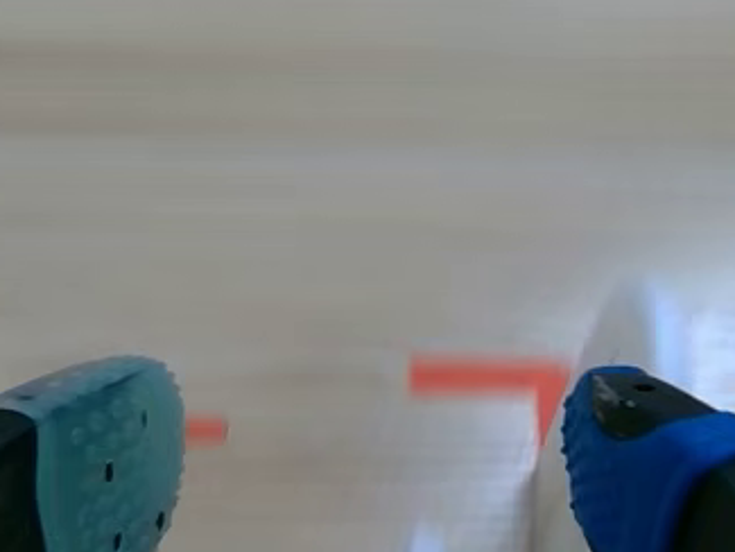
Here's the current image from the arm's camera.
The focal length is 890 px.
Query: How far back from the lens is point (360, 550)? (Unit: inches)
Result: about 8.3 inches
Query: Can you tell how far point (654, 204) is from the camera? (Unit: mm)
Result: about 269 millimeters
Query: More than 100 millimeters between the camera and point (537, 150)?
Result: yep
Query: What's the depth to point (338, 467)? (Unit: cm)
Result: about 22.4 centimeters
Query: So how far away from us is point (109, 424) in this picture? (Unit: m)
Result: about 0.116 meters
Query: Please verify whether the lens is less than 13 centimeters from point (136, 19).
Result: nope
